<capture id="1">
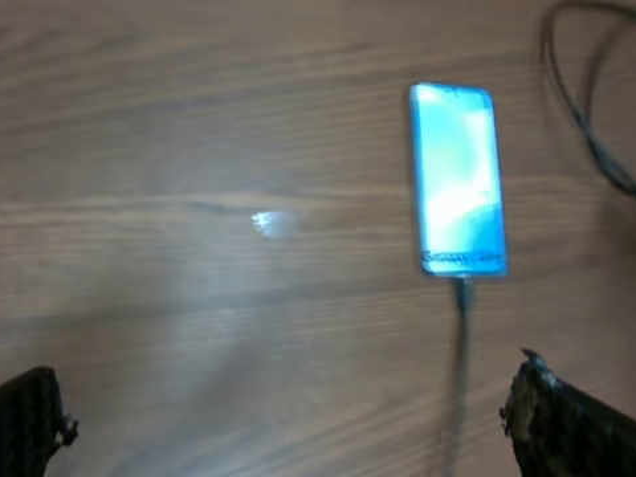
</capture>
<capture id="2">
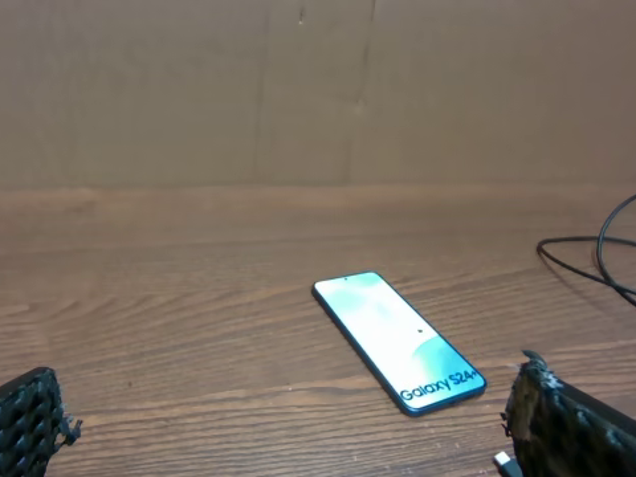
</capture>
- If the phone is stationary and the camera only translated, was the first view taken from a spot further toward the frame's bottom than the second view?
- yes
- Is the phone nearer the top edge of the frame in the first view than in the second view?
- yes
